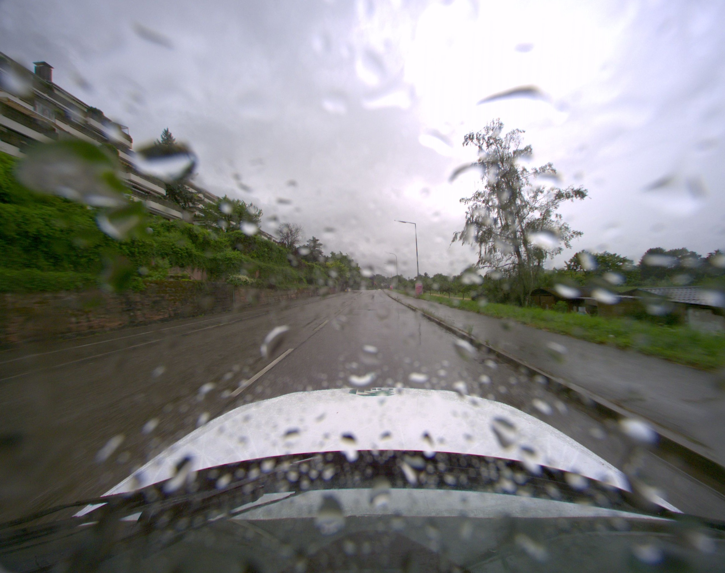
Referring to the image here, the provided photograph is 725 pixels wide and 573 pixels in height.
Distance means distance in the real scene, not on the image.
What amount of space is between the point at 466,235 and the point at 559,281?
39.1 ft

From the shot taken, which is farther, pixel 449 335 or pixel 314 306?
pixel 314 306

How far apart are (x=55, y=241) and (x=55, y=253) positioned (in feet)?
1.32

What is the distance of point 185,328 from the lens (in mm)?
10478

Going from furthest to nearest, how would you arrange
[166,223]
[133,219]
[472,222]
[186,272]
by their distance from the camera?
[472,222] > [166,223] > [186,272] > [133,219]

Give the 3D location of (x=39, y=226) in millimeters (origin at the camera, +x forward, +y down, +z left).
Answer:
(8165, -1745, 9880)

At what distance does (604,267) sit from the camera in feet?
91.5

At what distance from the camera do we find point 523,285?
792 inches

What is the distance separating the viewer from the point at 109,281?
988cm

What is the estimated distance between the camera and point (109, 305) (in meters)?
9.81

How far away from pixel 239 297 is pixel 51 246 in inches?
440

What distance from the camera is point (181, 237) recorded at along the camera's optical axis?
56.7 ft

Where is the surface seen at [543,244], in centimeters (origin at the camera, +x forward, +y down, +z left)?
(2026, -296, -1315)

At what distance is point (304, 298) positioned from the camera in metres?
36.9

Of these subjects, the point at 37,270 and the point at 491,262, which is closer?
the point at 37,270

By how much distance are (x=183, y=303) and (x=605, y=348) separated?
53.1 ft

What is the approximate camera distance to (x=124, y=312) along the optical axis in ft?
33.8

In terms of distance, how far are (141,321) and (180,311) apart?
7.73 ft

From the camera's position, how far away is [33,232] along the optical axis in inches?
315

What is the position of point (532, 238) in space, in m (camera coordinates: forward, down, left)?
(19.82, -3.35, -12.02)

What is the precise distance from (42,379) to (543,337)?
8899 millimetres

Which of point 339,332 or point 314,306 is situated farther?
point 314,306

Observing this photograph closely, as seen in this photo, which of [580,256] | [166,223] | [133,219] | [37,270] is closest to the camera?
[37,270]
